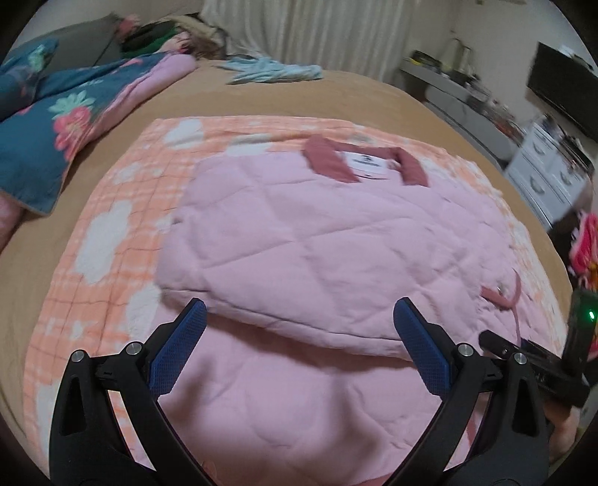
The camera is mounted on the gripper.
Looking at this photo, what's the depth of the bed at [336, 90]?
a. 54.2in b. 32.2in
b. 32.2in
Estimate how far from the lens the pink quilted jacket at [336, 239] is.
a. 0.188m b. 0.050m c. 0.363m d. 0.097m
a. 0.188m
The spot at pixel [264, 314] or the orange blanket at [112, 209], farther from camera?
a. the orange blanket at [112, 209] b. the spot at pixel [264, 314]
a. the orange blanket at [112, 209]
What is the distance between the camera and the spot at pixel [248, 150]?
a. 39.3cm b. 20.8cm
a. 39.3cm
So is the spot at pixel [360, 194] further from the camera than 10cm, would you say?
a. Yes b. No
a. Yes
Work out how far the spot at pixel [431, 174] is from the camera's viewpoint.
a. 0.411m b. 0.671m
a. 0.411m
